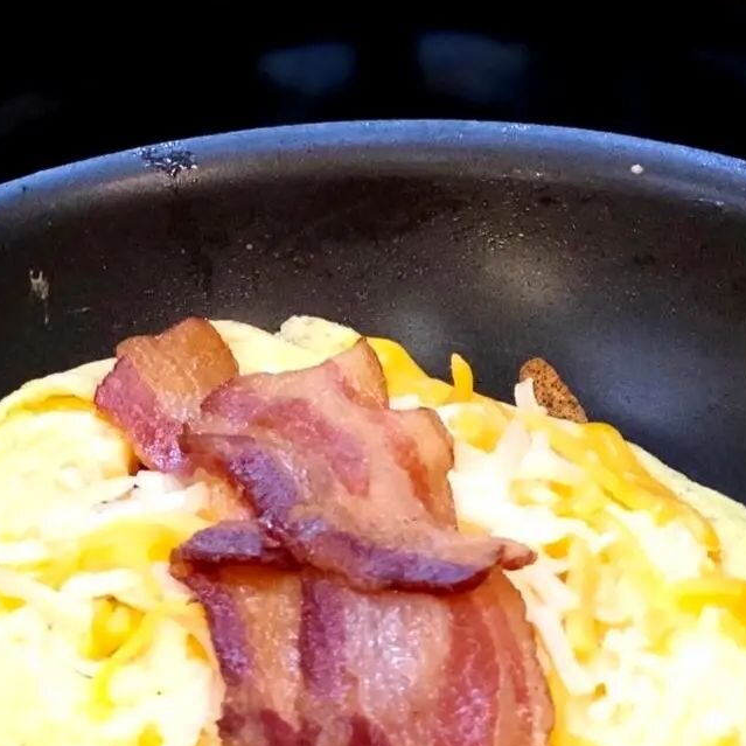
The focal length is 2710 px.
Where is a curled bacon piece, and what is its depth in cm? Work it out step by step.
Pixel: (346, 476)
Edges: (214, 392), (516, 566)
Size in the image = √((516 − 214)² + (566 − 392)²) = 349 px
Real size ≈ 5.3 cm
Depth = focal length × real size ÷ size in the image = 2710 × 5.3 ÷ 349 = 41.2 cm
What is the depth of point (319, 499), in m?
0.41
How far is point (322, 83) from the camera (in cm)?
56.8
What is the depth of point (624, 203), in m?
0.45
